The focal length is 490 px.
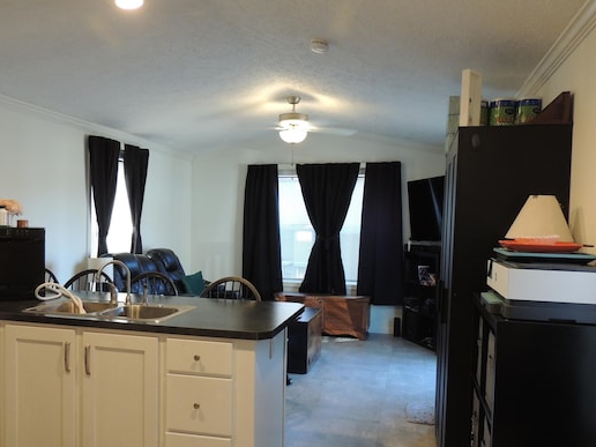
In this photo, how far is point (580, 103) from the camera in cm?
222

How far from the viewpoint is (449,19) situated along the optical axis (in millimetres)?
2430

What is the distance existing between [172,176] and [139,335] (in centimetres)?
443

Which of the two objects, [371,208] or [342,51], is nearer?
[342,51]

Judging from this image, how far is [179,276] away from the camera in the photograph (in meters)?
5.68

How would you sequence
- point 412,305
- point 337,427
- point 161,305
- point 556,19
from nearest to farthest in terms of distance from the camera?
point 556,19, point 161,305, point 337,427, point 412,305

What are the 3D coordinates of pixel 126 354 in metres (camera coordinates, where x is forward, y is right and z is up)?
(2.30, -0.83, -0.63)

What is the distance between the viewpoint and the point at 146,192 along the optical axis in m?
5.79

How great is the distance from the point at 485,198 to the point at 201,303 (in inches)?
66.3

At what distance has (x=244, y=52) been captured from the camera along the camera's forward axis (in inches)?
133

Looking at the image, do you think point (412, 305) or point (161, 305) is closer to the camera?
point (161, 305)

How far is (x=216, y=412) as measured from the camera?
7.22 feet

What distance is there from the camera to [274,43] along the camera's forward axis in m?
3.18

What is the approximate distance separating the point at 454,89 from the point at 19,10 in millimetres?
2822

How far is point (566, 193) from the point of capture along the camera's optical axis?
7.55 ft

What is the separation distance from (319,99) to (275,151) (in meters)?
2.15

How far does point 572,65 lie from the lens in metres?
2.37

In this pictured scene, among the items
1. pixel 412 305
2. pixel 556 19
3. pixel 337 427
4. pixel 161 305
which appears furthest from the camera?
pixel 412 305

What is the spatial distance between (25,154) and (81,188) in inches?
27.9

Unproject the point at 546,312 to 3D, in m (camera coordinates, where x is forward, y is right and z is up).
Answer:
(1.79, 0.90, -0.32)

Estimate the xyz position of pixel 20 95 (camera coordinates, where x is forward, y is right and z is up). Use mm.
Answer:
(3689, -2139, 986)

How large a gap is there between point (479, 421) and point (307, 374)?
8.18ft

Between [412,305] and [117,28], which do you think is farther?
[412,305]
